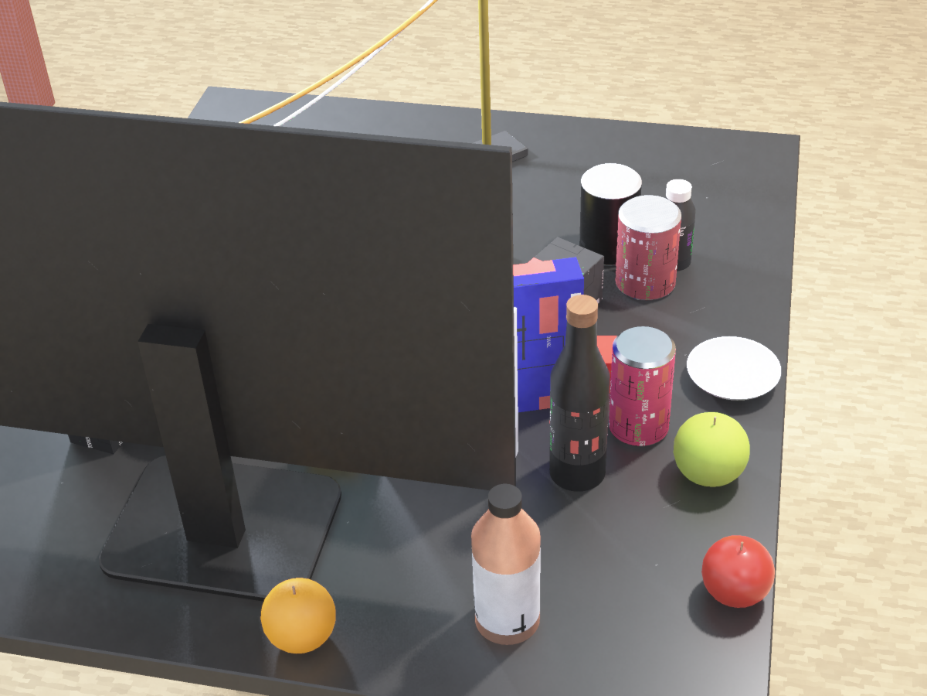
How much distance separates the camera from the bottle at <579, 402>? [feet] A rough figure will do. -> 5 feet
Distance of pixel <62, 160> relative to the bowl at <734, 368>? [feet] A rough figure will do. -> 3 feet
how far is pixel <455, 190> from the can at <605, 206> in real life
[feet] A rough figure will do. -> 2 feet
Range to the can at <605, 206>? [feet] A rough figure will do. -> 6 feet
does pixel <190, 491> sit further than 7 feet away from the lens -> no
I'm trying to tell which is farther from the camera, the bowl at <734, 368> or pixel <283, 162>. -> the bowl at <734, 368>
Quick one: depth of pixel <724, 584>? [feet] A rough figure will do. -> 4 feet
Pick the nearer of pixel <62, 160> and pixel <538, 7>. -> pixel <62, 160>
